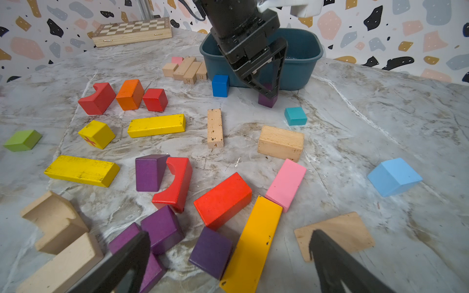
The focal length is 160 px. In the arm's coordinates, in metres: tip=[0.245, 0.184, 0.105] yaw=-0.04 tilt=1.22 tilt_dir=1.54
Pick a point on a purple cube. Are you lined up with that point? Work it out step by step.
Purple cube: at (210, 250)
Where the gripper would land if lowered vertically: (235, 265)
Offset right in the picture ≈ -0.022 m
Offset up in the picture ≈ 0.009 m
Picture right, in the arm's axes = (cos(yaw), sin(yaw)) = (cos(-0.04), sin(-0.04)) = (0.999, -0.040)
Picture up, in the arm's axes = (-sin(yaw), cos(yaw)) = (0.040, 0.999)
Move = offset right * picture right + offset up * picture up = -0.022 * (0.999, -0.040) + 0.009 * (0.040, 0.999) = (-0.022, 0.010) m
New position = tip + move = (0.245, 0.184) + (-0.022, 0.010) = (0.223, 0.194) m
Distance to move = sqrt((-0.022)^2 + 0.010^2) = 0.024 m
Lined up (within 0.02 m)? 0.024 >= 0.02, so no
